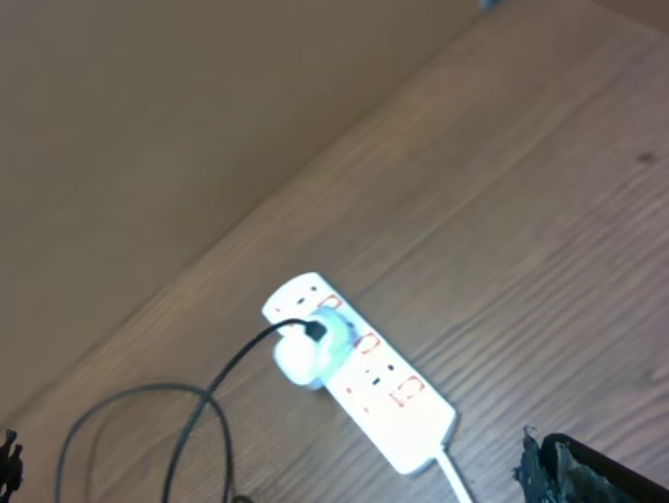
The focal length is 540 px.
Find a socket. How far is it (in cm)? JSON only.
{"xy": [383, 391], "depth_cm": 44.7}
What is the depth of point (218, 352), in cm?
56.3
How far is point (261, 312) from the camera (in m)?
0.562
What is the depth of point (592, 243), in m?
0.449
